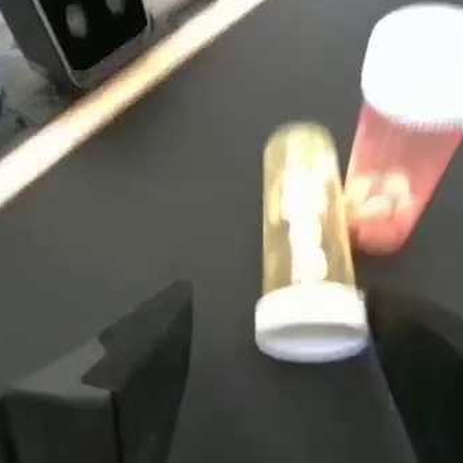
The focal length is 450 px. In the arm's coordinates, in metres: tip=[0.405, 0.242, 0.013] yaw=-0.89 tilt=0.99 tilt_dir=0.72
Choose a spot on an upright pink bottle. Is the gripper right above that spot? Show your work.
Upright pink bottle: at (416, 122)
Where the gripper would land: (279, 296)
Gap right in the picture ≈ 0.029 m
Gap up in the picture ≈ 0.022 m
Picture right, in the arm's axes = (cos(yaw), sin(yaw)) = (cos(-0.89), sin(-0.89)) = (0.629, -0.777)
Picture up, in the arm's axes = (-sin(yaw), cos(yaw)) = (0.777, 0.629)
Move = gap right * picture right + gap up * picture up = 0.029 * (0.629, -0.777) + 0.022 * (0.777, 0.629) = (0.035, -0.009) m
New position = tip + move = (0.405, 0.242) + (0.035, -0.009) = (0.440, 0.233) m
Length of the move = sqrt(0.035^2 + (-0.009)^2) = 0.036 m
Lined up (within 0.02 m)? 0.036 >= 0.02, so no
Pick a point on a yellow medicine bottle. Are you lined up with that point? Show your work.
Yellow medicine bottle: at (307, 239)
Where the gripper would land: (279, 296)
Gap right in the picture ≈ 0.007 m
Gap up in the picture ≈ 0.012 m
Picture right, in the arm's axes = (cos(yaw), sin(yaw)) = (cos(-0.89), sin(-0.89)) = (0.629, -0.777)
Picture up, in the arm's axes = (-sin(yaw), cos(yaw)) = (0.777, 0.629)
Move = gap right * picture right + gap up * picture up = 0.007 * (0.629, -0.777) + 0.012 * (0.777, 0.629) = (0.014, 0.002) m
New position = tip + move = (0.405, 0.242) + (0.014, 0.002) = (0.419, 0.244) m
Length of the move = sqrt(0.014^2 + 0.002^2) = 0.014 m
Lined up (within 0.02 m)? 0.014 < 0.02, so yes
